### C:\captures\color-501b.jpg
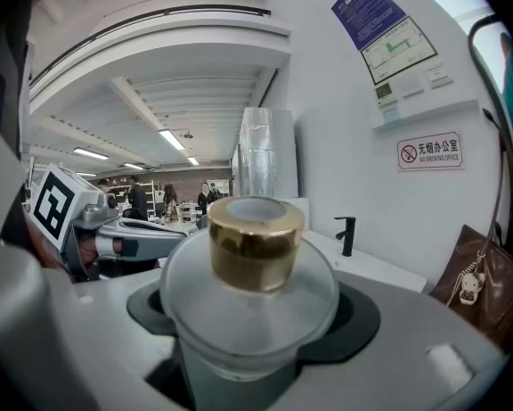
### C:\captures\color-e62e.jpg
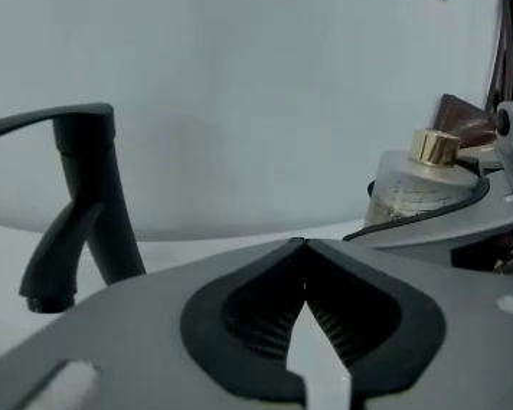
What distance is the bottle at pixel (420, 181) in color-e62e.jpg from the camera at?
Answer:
0.10m.
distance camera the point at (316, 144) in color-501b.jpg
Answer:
0.81m.
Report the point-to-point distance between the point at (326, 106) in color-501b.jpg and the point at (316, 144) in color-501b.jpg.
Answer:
0.25m.
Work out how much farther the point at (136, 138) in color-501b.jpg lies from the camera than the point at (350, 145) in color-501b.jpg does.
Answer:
1.81m.
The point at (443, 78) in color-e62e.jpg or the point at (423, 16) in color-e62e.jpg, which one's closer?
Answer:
The point at (423, 16) in color-e62e.jpg.
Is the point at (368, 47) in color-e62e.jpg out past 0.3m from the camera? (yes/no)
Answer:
No.
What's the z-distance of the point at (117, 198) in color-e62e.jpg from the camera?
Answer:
0.16m.
